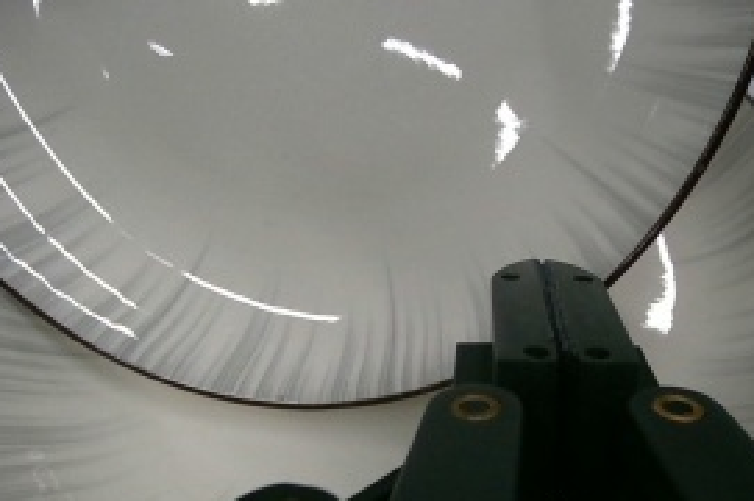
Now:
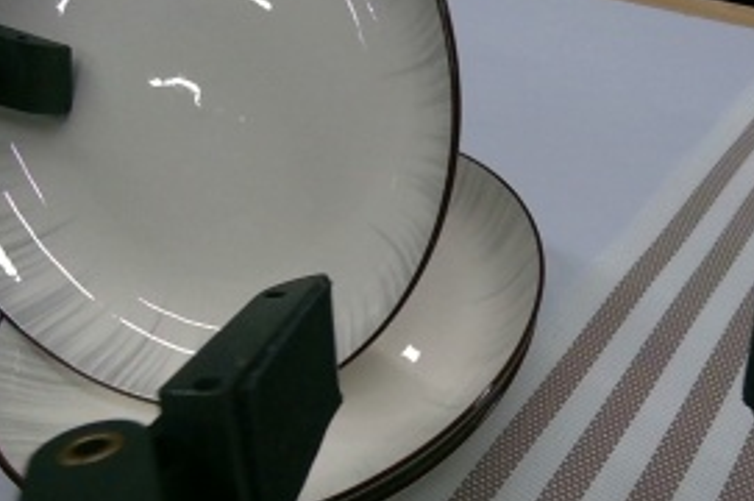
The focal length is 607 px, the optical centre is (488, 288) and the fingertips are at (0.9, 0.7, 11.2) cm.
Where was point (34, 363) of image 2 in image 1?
[26, 326]
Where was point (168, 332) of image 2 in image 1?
[217, 273]
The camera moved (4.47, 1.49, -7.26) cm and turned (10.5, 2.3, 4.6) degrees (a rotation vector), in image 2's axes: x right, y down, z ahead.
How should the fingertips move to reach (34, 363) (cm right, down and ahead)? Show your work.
In image 1: (26, 326)
Lens distortion: small
Corrected for the turn = (26, 326) rotated by (-10.5, -2.3, -4.6) degrees = (-22, 485)
Parallax in y = 485 - 363 = 122 px
Pixels from centre = 485 - 288 = 197 px
Depth = (focal length * move down - pixels from centre * move ahead) / parallax = (607 * 1.49 - 197 * (-7.26)) / 122 = (904.43 - (-1430.22)) / 122 = 2334.65 / 122 = 19.1 cm
Right of the camera ~ -14.5 cm
Down from the camera ~ 2.4 cm
Offset = (right, down, depth) - fingertips = (-14.5, 2.4, 19.1) - (0.9, 0.7, 11.2) = (-15.4, 1.7, 7.9) cm
Between the fingers? no
